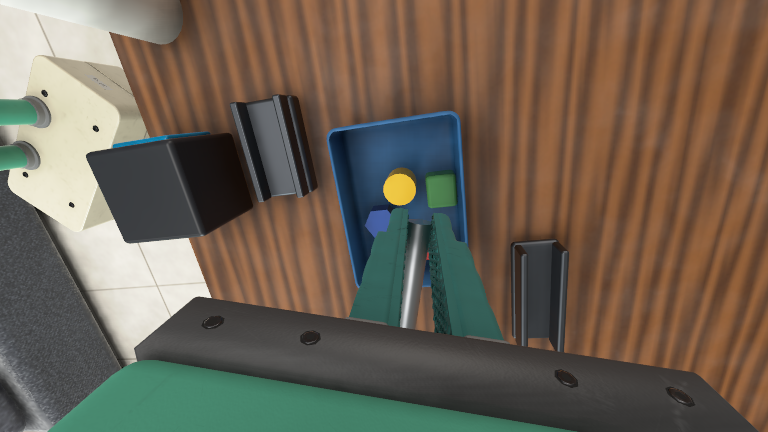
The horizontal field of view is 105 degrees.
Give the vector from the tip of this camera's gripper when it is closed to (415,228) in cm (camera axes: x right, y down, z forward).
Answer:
(-0.4, 0.0, -1.6)

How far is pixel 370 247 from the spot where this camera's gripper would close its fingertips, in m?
0.156

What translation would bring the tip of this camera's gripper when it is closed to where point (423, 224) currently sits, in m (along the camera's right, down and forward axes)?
(0.001, -0.002, -0.016)

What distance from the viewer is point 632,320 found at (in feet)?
1.140

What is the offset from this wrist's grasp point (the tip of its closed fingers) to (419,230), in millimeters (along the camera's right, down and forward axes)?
(-1, 2, -17)

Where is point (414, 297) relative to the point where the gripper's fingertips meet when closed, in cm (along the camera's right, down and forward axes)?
(-0.3, 4.8, -0.5)

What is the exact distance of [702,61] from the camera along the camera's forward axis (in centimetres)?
25.8

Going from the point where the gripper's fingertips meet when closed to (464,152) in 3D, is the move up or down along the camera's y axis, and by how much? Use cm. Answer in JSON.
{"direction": "up", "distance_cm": 7.3}

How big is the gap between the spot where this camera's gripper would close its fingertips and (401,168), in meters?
0.119

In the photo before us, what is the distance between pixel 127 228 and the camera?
28.2cm

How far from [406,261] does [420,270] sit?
0.036ft

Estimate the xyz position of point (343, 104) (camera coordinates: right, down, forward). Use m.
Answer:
(-0.042, -0.115, 0.307)

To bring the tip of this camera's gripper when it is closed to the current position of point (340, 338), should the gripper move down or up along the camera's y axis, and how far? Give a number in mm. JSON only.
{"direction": "down", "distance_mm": 22}

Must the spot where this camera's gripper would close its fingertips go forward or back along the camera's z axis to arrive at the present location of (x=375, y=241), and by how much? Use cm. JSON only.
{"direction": "back", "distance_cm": 5.8}

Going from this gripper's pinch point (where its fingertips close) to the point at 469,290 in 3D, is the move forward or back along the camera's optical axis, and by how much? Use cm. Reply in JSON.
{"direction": "back", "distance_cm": 9.2}

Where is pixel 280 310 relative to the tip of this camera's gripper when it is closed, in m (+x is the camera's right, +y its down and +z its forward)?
(-0.051, 0.017, -0.129)

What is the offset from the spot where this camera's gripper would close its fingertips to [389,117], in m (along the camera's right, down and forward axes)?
(-0.018, -0.109, 0.099)

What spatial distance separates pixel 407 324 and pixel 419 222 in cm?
7.2

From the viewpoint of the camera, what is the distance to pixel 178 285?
1449 mm
